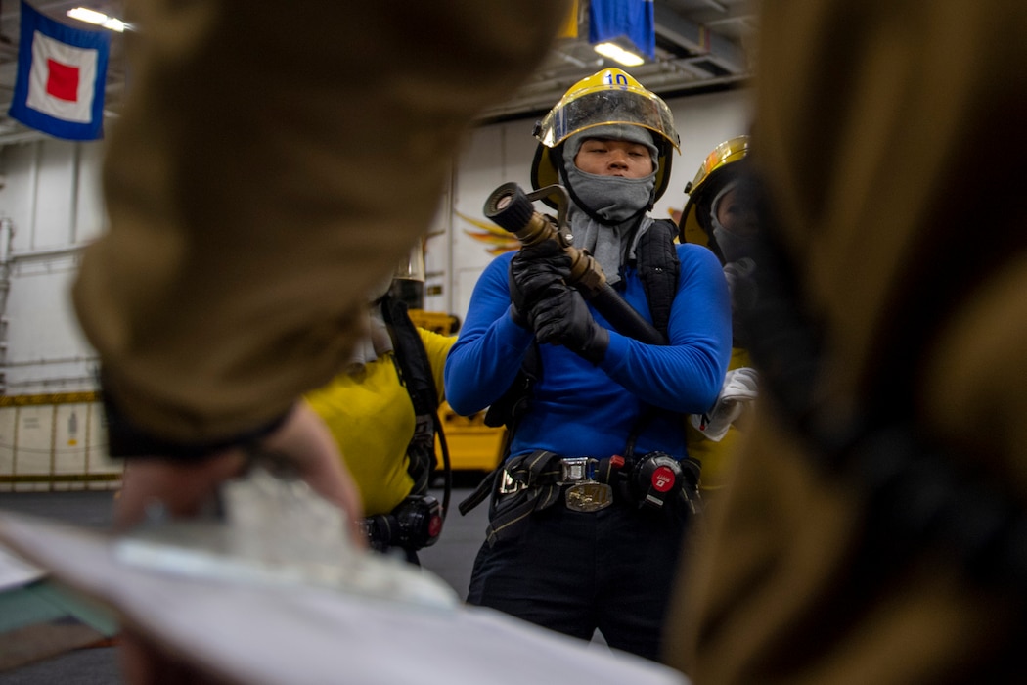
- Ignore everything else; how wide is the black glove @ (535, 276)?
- 0.3 ft.
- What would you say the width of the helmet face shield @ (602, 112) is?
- 0.9 ft.
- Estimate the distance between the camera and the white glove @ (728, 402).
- 9.5 ft.
